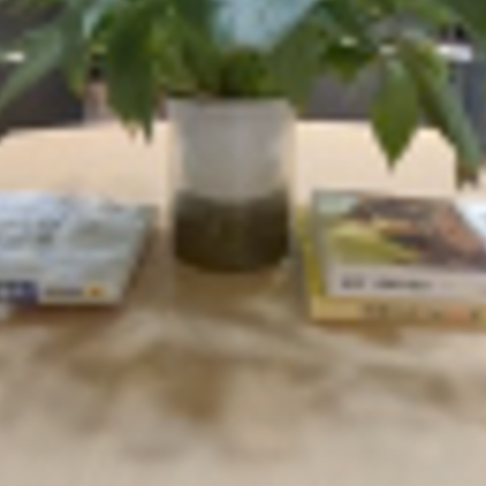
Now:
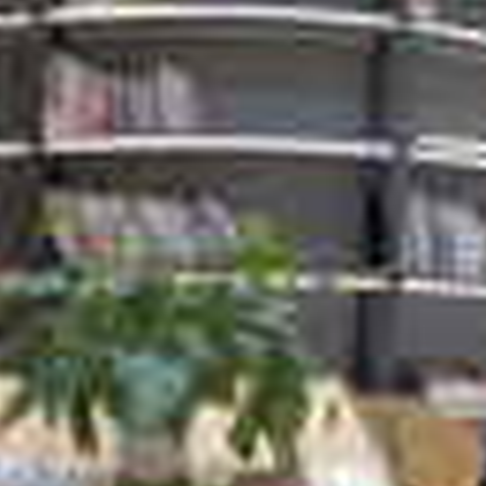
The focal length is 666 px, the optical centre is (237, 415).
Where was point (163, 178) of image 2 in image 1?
out of view
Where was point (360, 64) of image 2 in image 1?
out of view
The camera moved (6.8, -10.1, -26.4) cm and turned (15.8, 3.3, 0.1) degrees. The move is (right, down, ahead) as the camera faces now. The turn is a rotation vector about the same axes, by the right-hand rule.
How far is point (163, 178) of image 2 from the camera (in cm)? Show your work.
Match in image 1: out of view, so can't triangulate
Depth by eye ≈ 213.6 cm
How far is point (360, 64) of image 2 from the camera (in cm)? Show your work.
Match in image 1: out of view, so can't triangulate
Depth by eye ≈ 200.4 cm
